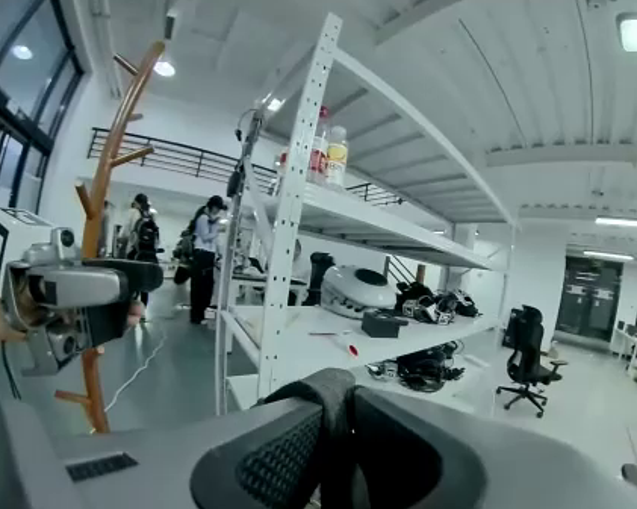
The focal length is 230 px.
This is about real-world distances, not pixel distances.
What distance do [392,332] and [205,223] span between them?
2.667 metres

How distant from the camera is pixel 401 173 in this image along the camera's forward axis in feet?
4.067

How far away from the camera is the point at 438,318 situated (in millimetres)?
1106

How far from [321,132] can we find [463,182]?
102.0 centimetres

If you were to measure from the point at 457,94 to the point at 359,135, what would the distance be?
1.465m

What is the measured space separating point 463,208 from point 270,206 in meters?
1.542

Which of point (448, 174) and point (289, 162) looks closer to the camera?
point (289, 162)

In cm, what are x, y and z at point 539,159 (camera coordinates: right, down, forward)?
(228.6, -107.7, 169.3)

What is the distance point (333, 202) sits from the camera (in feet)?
1.796

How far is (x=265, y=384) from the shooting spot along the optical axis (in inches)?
18.57

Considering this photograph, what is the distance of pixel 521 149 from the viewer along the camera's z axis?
1842mm

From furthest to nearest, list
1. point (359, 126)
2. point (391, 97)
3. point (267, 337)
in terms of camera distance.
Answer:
1. point (359, 126)
2. point (391, 97)
3. point (267, 337)

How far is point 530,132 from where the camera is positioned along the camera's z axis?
1.575m

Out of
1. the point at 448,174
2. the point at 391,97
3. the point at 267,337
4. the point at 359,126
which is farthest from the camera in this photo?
the point at 448,174

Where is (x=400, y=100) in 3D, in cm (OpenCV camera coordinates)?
(25.3, -51.1, 65.0)

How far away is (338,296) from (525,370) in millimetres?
2202

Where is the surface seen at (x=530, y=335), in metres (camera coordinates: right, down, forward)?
(2.104, 0.785, 1.624)

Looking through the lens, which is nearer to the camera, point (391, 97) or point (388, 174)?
point (391, 97)

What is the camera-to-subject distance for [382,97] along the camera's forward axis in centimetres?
63.5

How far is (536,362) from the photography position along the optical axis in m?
1.506

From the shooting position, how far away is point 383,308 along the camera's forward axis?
1032 mm

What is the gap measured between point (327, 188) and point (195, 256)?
9.240 feet
